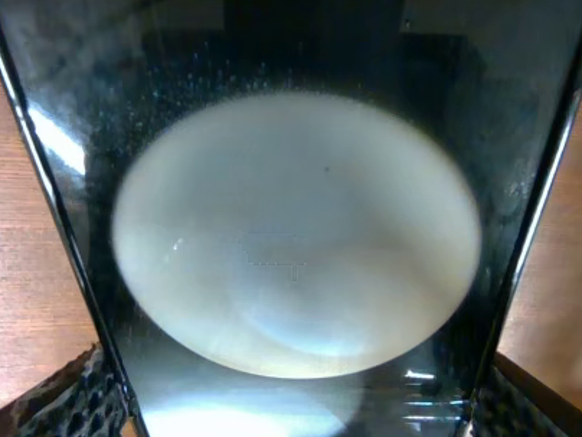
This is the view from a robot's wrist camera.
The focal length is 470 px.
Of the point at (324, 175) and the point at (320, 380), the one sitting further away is the point at (320, 380).
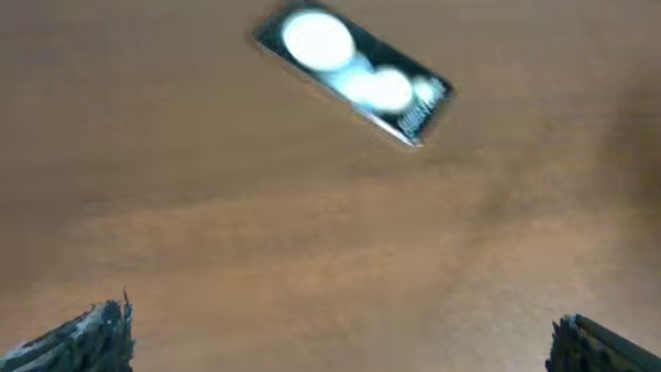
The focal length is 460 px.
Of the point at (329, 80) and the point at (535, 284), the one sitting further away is the point at (329, 80).
